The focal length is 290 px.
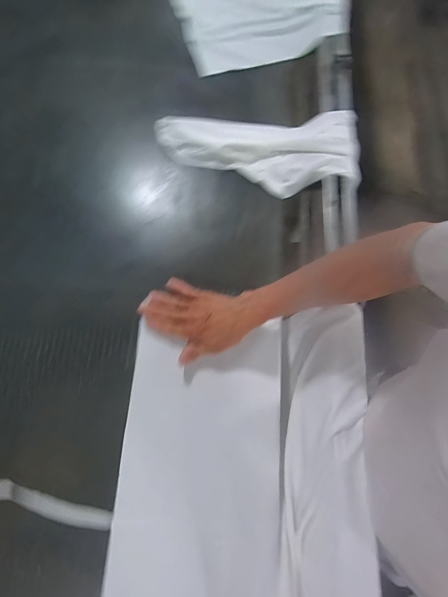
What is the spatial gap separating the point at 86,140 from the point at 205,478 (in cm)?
66.5

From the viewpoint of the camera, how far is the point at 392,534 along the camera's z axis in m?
0.313

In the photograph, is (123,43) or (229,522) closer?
(229,522)

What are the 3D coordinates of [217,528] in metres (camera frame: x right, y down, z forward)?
(-0.009, 0.316, 0.403)

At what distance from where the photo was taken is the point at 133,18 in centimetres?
67.7

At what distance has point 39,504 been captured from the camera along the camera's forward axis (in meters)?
0.400

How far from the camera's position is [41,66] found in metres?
0.617

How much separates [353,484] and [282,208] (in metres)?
0.454

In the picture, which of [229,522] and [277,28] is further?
[277,28]

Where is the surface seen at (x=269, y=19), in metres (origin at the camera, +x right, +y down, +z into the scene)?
(0.109, -0.673, 0.705)

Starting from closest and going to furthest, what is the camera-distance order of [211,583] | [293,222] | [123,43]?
[211,583] < [293,222] < [123,43]

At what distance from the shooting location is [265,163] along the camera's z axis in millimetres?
554

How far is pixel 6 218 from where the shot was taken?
53.7 cm

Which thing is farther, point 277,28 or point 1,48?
point 277,28

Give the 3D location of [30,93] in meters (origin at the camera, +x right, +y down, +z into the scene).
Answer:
(-0.406, -0.431, 0.617)

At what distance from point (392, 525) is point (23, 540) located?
19.23 inches

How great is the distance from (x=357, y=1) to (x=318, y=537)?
8.400 feet

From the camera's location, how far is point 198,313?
443mm

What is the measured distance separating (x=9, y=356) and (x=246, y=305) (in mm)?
380

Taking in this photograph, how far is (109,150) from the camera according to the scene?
595 mm

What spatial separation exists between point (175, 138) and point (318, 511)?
0.665 m

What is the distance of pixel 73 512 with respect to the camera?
1.302 feet

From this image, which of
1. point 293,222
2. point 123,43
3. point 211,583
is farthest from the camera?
point 123,43
